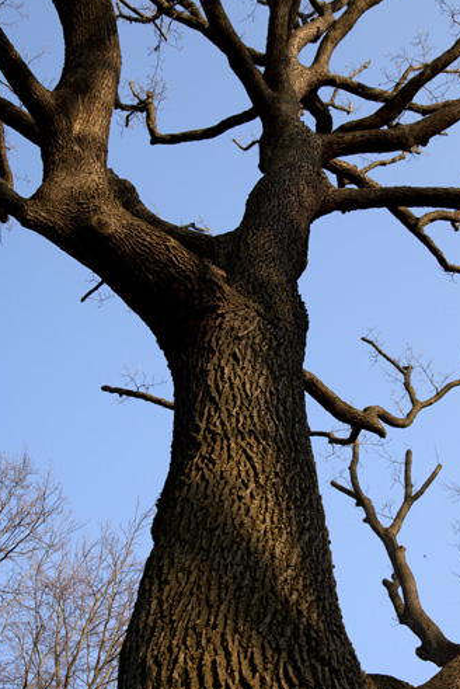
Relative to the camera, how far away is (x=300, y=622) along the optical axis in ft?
6.28

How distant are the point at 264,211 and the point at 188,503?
6.06 ft

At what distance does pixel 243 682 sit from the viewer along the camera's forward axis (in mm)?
1706

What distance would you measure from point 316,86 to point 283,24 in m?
0.69

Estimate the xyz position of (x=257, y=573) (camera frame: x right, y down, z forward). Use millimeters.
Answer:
(75, 626, 1996)

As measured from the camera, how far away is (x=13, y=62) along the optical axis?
12.0ft

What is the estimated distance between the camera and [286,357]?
292cm

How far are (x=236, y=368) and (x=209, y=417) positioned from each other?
263 mm

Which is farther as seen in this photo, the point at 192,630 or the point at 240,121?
the point at 240,121

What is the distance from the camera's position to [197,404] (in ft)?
8.67

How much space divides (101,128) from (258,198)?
0.84 m

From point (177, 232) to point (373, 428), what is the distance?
1.69 meters

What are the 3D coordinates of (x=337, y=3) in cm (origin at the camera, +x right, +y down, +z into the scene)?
(94, -297, 648)

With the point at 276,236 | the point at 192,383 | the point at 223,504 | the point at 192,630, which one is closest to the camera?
the point at 192,630

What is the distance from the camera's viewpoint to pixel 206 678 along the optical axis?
1725 mm

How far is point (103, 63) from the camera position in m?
3.82

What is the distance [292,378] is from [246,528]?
842 mm

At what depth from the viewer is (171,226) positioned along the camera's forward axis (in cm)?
338

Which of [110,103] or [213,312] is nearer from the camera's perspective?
[213,312]

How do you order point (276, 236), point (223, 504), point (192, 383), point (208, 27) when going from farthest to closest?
point (208, 27) → point (276, 236) → point (192, 383) → point (223, 504)

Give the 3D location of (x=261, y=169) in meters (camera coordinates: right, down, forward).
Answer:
(0.20, -1.09, 4.62)

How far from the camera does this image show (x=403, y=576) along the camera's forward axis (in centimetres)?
516

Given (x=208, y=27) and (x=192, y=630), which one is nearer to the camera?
(x=192, y=630)
